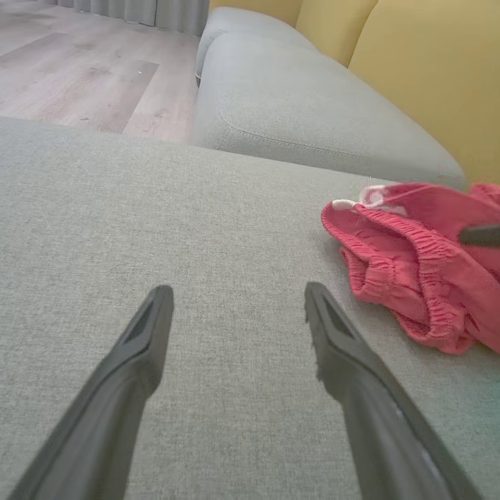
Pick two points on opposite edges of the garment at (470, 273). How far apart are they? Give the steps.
Actual span ≈ 11.7 cm
Endpoints: (462, 353), (480, 184)
Span in the image = √((480 − 462)² + (353 − 184)²) = 170 px
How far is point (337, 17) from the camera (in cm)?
160.0
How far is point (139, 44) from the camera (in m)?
2.45
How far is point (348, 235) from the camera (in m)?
0.26
